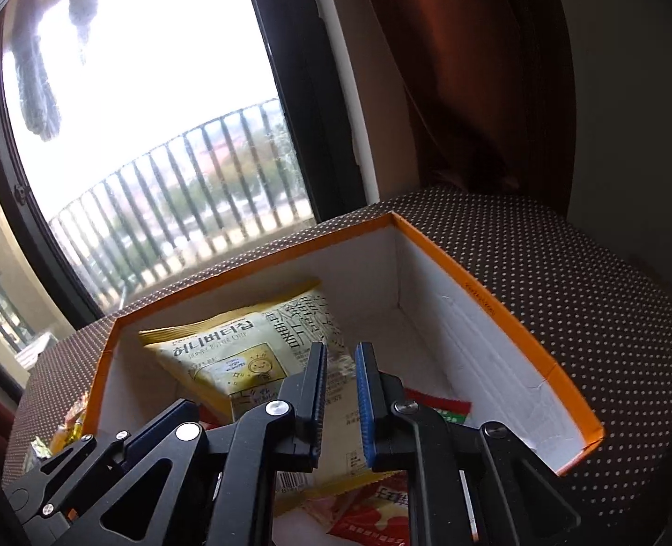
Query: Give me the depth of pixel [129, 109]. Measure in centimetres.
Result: 42.6 centimetres.
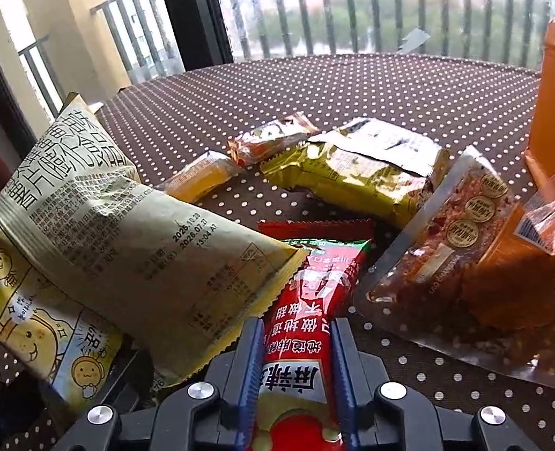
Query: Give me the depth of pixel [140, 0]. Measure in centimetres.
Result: 164.3 centimetres.
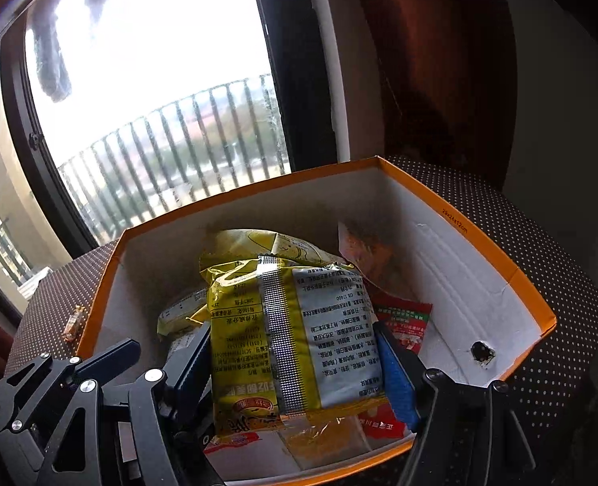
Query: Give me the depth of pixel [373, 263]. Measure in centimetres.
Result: 20.3 centimetres.
